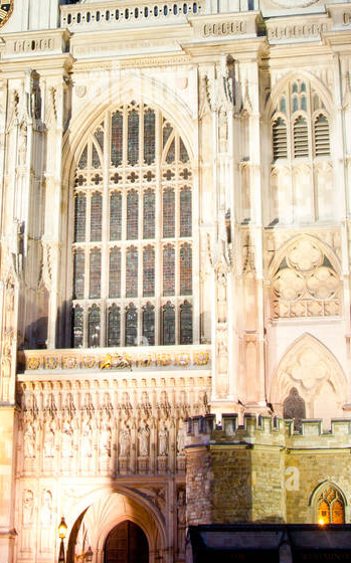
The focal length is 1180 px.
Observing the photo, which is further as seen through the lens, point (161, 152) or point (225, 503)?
point (161, 152)

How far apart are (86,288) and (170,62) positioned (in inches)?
330

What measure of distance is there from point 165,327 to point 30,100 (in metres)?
9.07

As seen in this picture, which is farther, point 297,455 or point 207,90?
point 207,90

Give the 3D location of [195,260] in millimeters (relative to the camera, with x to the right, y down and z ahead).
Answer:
(657, -686, 38872)

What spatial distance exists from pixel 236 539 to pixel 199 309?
42.8 feet

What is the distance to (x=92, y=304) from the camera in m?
40.4

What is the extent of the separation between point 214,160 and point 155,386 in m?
7.50

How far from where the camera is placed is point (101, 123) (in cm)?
4151

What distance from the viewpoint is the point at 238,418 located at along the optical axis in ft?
109

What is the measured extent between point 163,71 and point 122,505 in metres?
14.6

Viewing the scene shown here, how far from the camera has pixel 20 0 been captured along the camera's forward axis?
42.5 metres

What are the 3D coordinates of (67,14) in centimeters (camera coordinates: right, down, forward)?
(-392, -970, 4219)

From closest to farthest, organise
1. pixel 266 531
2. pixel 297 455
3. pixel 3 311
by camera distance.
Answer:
pixel 266 531 → pixel 297 455 → pixel 3 311

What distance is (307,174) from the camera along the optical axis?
129ft

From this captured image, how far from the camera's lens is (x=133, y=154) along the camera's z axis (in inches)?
1624

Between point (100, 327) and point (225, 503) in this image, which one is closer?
point (225, 503)

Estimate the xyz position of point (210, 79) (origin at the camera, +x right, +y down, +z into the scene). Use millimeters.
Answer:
(1193, -6754, 39232)

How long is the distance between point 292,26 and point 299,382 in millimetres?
12153

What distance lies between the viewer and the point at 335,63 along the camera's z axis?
129 ft

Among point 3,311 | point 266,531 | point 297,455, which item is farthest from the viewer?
point 3,311

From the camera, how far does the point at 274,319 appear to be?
3829 cm

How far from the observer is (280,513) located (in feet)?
100
